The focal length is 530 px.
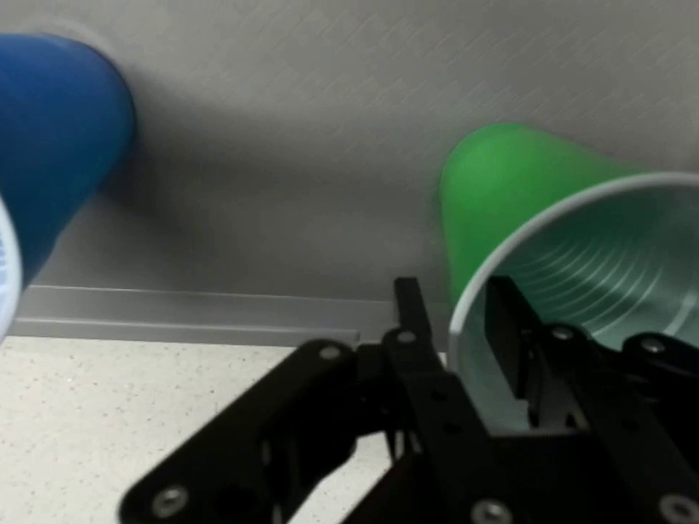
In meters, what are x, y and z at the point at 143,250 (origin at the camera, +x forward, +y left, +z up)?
(0.259, 0.100, 0.006)

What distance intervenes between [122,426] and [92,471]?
4.6 cm

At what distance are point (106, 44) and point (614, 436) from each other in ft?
0.732

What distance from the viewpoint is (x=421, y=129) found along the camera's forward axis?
0.760ft

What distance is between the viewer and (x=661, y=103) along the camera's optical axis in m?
0.228

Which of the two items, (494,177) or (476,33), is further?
(476,33)

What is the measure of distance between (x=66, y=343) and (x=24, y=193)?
0.188m

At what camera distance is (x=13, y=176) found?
4.90 inches

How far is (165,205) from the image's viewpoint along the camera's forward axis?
248mm

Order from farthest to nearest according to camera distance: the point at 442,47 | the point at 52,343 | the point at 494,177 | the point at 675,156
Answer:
the point at 52,343 → the point at 675,156 → the point at 442,47 → the point at 494,177

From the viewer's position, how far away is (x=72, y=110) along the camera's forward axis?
169 millimetres

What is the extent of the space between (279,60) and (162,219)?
0.092 m

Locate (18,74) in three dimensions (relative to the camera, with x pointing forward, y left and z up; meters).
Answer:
(0.153, 0.095, 0.054)

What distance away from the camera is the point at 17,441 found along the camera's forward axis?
1.060 feet

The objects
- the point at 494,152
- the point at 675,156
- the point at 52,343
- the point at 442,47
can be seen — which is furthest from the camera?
the point at 52,343

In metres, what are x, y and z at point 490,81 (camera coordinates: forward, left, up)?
(0.223, -0.060, 0.076)

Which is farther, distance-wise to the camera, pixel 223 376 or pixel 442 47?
pixel 223 376

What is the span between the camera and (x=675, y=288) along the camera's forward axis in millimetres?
171

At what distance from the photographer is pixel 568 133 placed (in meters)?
0.234

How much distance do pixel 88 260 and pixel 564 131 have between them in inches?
9.10

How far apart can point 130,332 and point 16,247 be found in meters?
0.150

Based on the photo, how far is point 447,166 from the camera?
0.234 m

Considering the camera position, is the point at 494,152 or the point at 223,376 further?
the point at 223,376
